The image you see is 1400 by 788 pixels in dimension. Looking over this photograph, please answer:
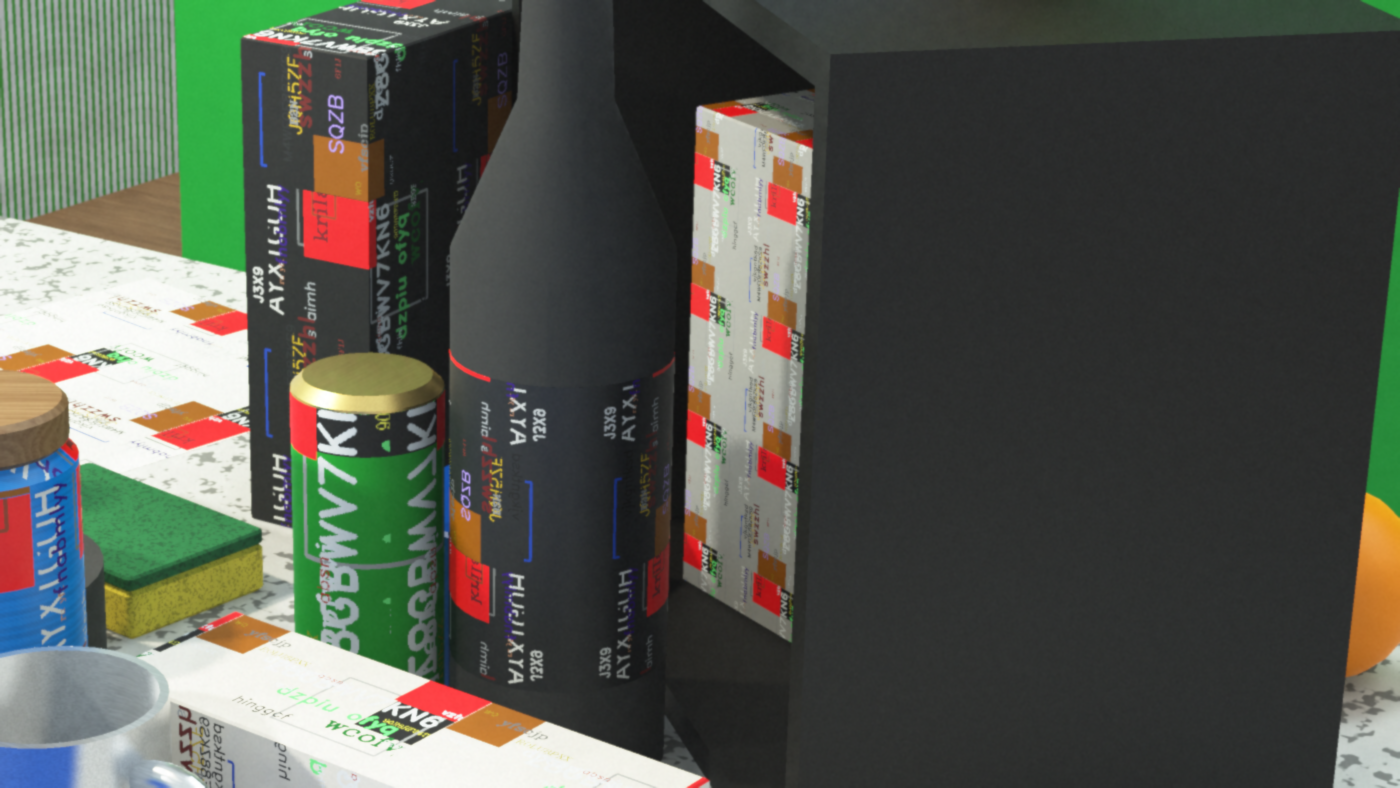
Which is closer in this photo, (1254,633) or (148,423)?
(1254,633)

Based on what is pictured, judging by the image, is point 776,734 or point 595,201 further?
point 776,734

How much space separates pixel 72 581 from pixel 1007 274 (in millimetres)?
319

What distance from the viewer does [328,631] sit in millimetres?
1055

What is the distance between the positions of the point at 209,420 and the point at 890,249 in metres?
0.556

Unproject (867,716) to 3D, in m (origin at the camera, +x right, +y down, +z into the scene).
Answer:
(0.053, 0.101, 0.956)

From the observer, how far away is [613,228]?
3.239 feet

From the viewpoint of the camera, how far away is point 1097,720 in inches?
38.64

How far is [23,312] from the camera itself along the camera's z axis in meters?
1.517

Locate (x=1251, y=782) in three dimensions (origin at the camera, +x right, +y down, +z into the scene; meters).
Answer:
(0.183, 0.129, 1.007)

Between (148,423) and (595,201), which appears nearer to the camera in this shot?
(595,201)

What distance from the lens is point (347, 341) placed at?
122.1 centimetres

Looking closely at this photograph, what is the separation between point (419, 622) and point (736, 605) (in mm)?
154

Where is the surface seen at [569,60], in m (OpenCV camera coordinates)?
(-0.042, -0.107, 0.980)

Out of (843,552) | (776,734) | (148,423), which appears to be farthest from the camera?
(148,423)

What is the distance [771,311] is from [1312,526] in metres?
0.229

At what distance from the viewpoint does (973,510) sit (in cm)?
94.2

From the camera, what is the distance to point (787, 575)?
1.134m

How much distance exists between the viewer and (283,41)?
1198 millimetres

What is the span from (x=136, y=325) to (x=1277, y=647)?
2.305 ft

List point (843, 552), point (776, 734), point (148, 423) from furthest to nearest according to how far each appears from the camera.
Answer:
point (148, 423), point (776, 734), point (843, 552)

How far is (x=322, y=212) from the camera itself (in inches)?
47.56

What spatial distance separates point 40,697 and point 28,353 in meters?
0.540
